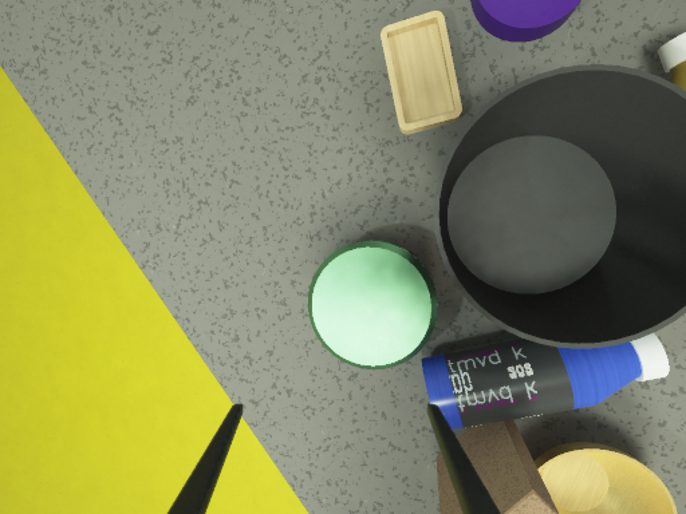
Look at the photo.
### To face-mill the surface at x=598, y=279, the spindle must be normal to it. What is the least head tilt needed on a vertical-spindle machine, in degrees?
83

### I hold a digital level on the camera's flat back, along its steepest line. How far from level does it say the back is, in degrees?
12

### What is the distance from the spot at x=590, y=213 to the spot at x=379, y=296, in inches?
6

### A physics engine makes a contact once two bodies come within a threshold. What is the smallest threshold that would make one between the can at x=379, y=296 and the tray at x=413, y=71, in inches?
3

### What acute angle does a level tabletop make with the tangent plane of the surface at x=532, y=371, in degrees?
26

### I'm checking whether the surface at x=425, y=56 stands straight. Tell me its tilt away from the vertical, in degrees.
90

